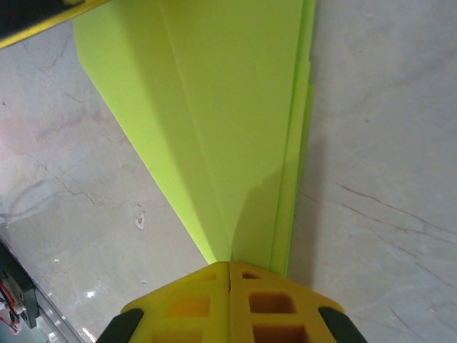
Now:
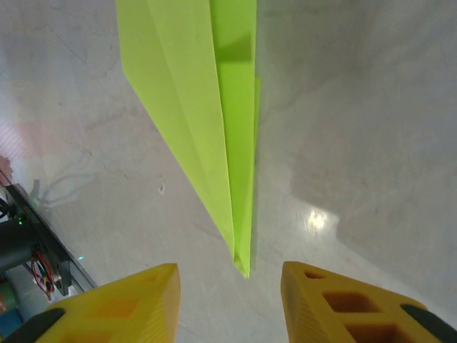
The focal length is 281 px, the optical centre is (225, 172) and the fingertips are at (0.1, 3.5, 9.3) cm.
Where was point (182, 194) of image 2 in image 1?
[170, 232]
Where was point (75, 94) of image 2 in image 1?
[20, 91]
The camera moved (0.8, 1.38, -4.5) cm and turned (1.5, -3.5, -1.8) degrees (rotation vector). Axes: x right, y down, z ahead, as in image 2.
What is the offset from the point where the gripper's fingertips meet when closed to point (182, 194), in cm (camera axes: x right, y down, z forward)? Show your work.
Same point in image 1: (170, 232)
Lens distortion: small
Corrected for the turn = (170, 232) rotated by (-1.5, 3.5, 1.8) degrees = (185, 238)
Parallax in y = 238 - 194 = 44 px
Pixels from centre = 238 - 172 = 66 px
Depth = (focal length * move down - pixels from centre * move ahead) / parallax = (281 * 1.38 - 66 * (-4.5)) / 44 = (387.78 - (-297)) / 44 = 684.78 / 44 = 15.6 cm
Right of the camera = (x - centre x) * depth / focal length = (182 - 225) * 15.6 / 281 = -2.4 cm
Down from the camera = (y - centre y) * depth / focal length = (194 - 172) * 15.6 / 281 = 1.2 cm
Offset = (right, down, depth) - fingertips = (-2.4, 1.2, 15.6) - (0.1, 3.5, 9.3) = (-2.5, -2.3, 6.3) cm
Would the fingertips close on that exact spot? no
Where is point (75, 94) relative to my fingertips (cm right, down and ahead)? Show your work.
Same point in image 1: (20, 91)
Lens distortion: small
Corrected for the turn = (20, 91) rotated by (-1.5, 3.5, 1.8) degrees = (49, 96)
Parallax in x = 49 - 75 = -26 px
Pixels from centre = 49 - 225 = -176 px
Depth = (focal length * move right - pixels from centre * move ahead) / parallax = (281 * 0.8 - (-176) * (-4.5)) / (-26) = (224.8 - 792) / (-26) = -567.2 / (-26) = 21.8 cm
Right of the camera = (x - centre x) * depth / focal length = (75 - 225) * 21.8 / 281 = -11.6 cm
Down from the camera = (y - centre y) * depth / focal length = (94 - 172) * 21.8 / 281 = -6.1 cm
Offset = (right, down, depth) - fingertips = (-11.6, -6.1, 21.8) - (0.1, 3.5, 9.3) = (-11.7, -9.6, 12.5) cm
Would the fingertips close on that exact spot? no
